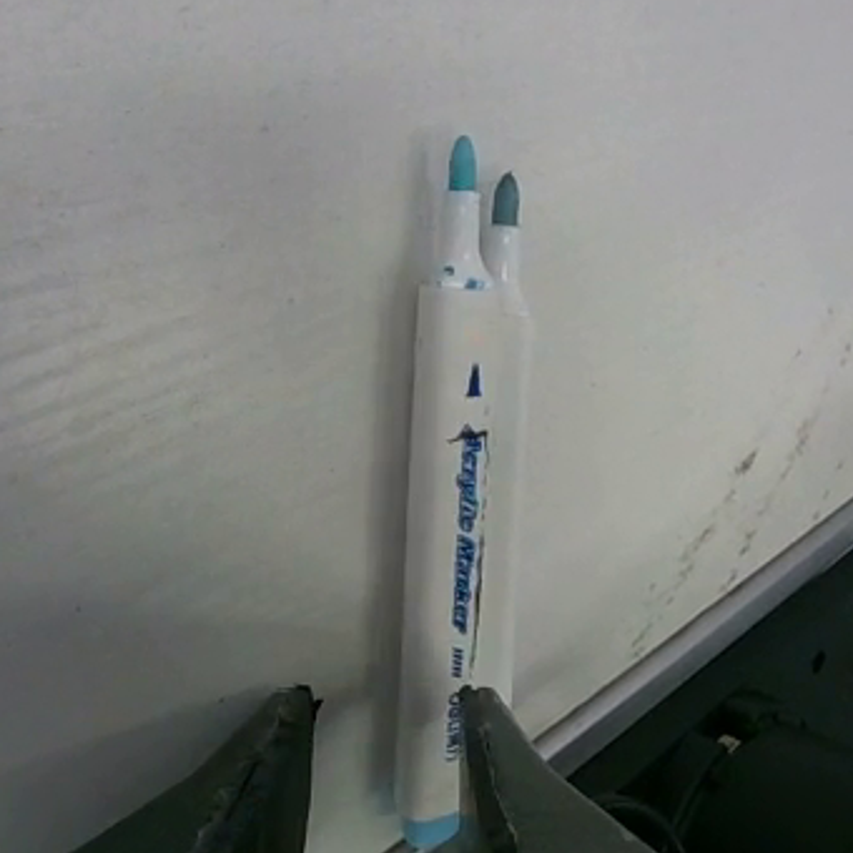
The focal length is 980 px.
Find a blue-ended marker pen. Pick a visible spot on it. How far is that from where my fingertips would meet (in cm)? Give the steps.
Where the fingertips would meet: at (395, 711), depth ≈ 14.8 cm
Blue-ended marker pen: at (470, 354), depth ≈ 15.0 cm
Ahead = object depth - fingertip depth = 15.0 - 14.8 = 0.2 cm
Right of the fingertips ≈ 1.1 cm
Down from the fingertips ≈ -5.4 cm
Straight-line distance = sqrt(ahead^2 + right^2 + down^2) = sqrt(0.2^2 + 1.1^2 + (-5.4)^2) = 5.5 cm
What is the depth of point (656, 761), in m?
0.205
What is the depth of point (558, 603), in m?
0.192
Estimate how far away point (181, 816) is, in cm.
9.4
